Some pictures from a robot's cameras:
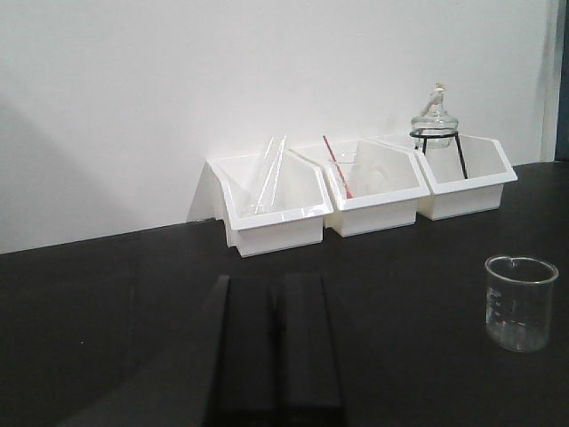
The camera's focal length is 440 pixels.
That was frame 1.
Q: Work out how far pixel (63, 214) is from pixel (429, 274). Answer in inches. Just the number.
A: 23
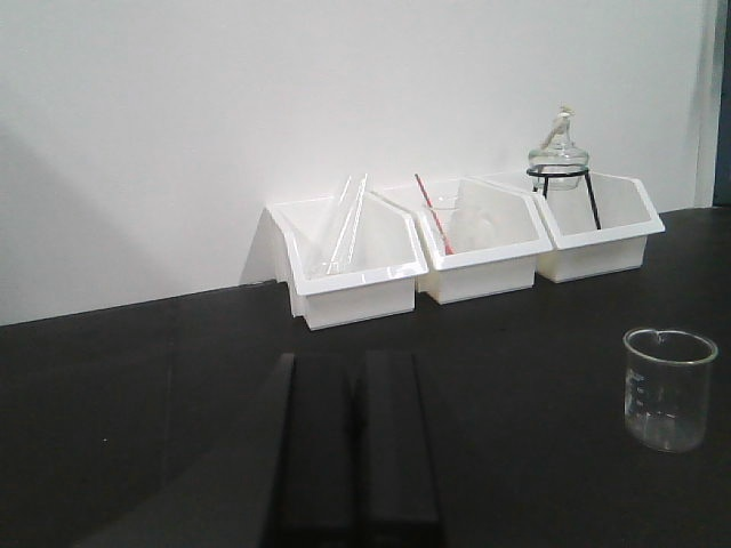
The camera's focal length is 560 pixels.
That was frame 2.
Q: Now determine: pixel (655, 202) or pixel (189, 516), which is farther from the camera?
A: pixel (655, 202)
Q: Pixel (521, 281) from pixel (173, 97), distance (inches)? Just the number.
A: 20
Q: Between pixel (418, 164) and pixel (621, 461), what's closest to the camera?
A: pixel (621, 461)
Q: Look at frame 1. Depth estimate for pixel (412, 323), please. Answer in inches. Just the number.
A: 18
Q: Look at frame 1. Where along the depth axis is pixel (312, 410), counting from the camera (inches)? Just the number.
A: 3
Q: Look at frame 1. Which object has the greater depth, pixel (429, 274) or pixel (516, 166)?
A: pixel (516, 166)
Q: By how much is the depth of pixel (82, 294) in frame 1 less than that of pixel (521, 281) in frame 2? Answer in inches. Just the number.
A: 5
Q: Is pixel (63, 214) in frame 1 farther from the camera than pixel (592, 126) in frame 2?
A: No.
